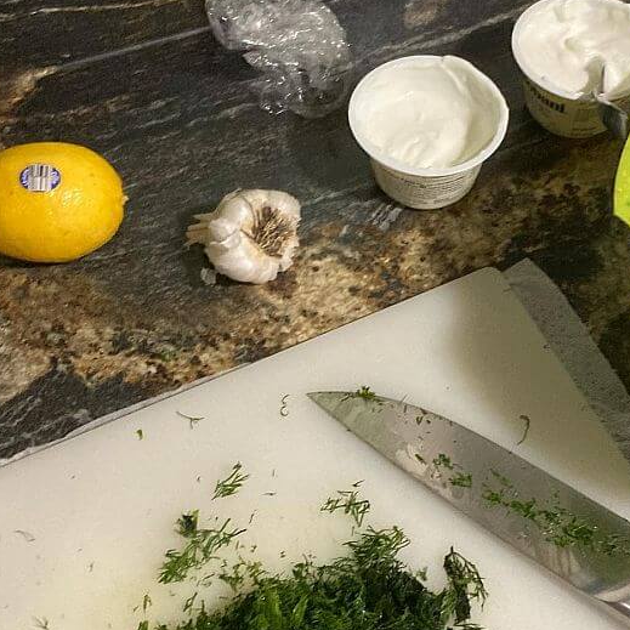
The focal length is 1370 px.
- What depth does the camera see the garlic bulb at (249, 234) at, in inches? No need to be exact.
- I'd say 29in.
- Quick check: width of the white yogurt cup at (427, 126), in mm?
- I'd put it at 86mm.
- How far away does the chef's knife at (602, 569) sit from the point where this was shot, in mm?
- The chef's knife at (602, 569) sits about 678mm away.
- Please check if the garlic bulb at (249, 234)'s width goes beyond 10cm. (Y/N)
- N
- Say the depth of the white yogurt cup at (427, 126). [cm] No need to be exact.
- Roughly 75cm from the viewpoint.
